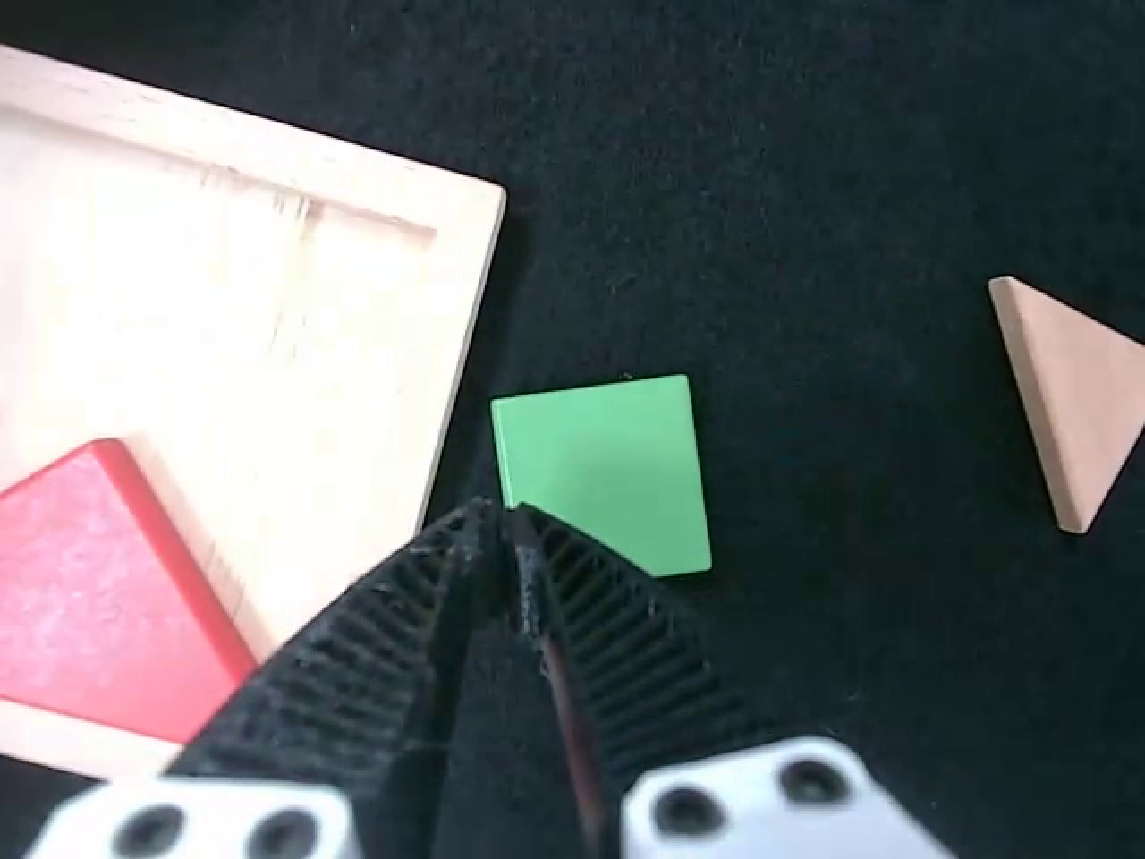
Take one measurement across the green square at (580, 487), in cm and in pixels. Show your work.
True size ≈ 3.7 cm
Endpoints: (501, 498), (699, 471)
Size in pixels = √((699 − 501)² + (498 − 471)²) = 200 px
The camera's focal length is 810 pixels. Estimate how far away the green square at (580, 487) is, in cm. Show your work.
Depth = focal length × true size ÷ size in pixels = 810 × 3.7 ÷ 200 = 15.0 cm
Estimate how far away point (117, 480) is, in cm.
15.0
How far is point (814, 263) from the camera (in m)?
0.158
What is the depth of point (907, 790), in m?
0.160
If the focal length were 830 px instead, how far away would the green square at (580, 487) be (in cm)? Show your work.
Depth = focal length × true size ÷ size in pixels = 830 × 3.7 ÷ 200 = 15.4 cm
